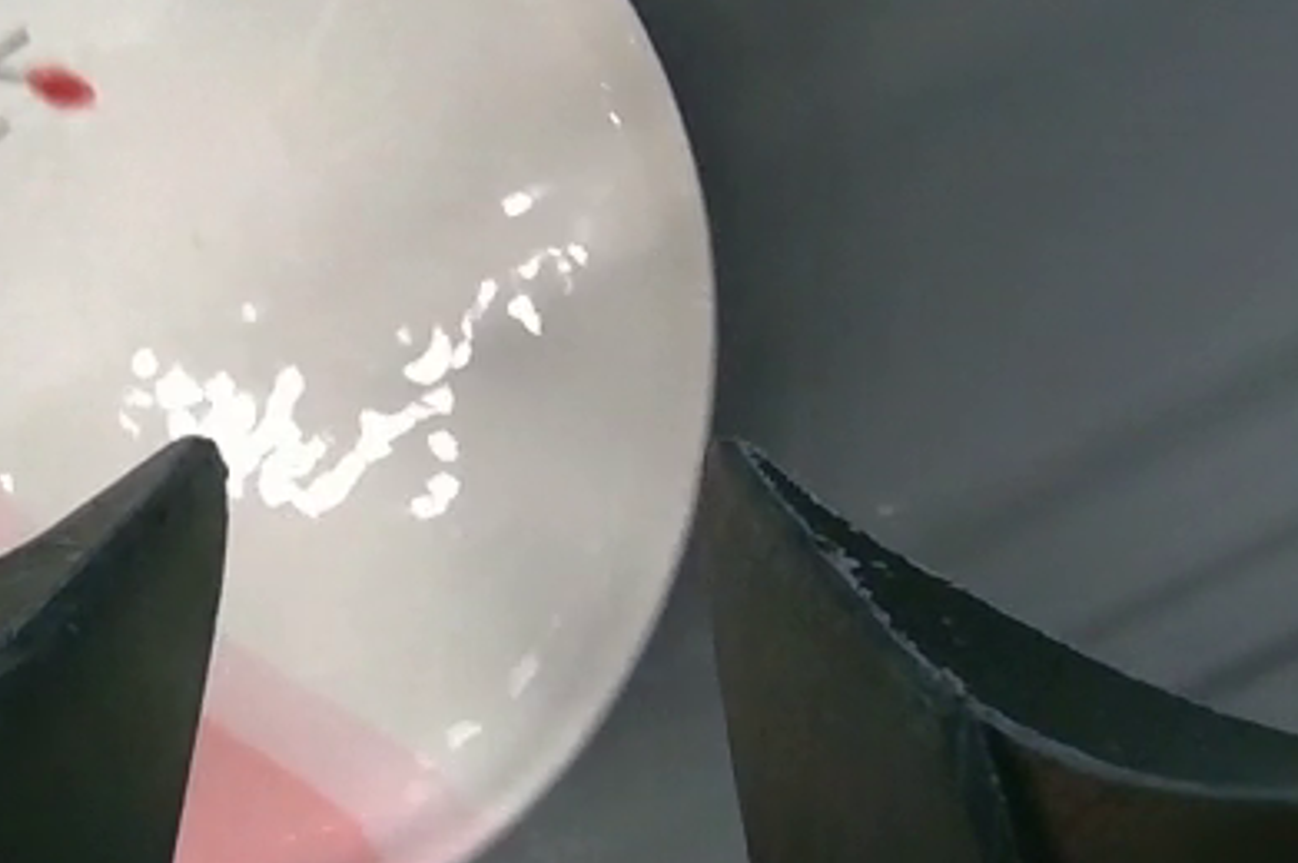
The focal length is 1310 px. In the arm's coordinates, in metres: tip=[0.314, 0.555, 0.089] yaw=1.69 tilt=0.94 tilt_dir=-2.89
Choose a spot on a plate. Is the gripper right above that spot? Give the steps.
Plate: at (41, 117)
Spot straight below the gripper: (536, 441)
Error right in the image: about -0.087 m
Error up in the image: about 0.055 m
Image right, in the arm's axes = (cos(yaw), sin(yaw)) = (cos(1.69), sin(1.69)) = (-0.119, 0.993)
Image up, in the arm's axes = (-sin(yaw), cos(yaw)) = (-0.993, -0.119)
Move = error right * image right + error up * image up = -0.087 * (-0.119, 0.993) + 0.055 * (-0.993, -0.119) = (-0.044, -0.093) m
Target = tip + move = (0.314, 0.555) + (-0.044, -0.093) = (0.270, 0.462) m
Distance to move = sqrt((-0.044)^2 + (-0.093)^2) = 0.103 m
Lined up (within 0.02 m)? 0.103 >= 0.02, so no
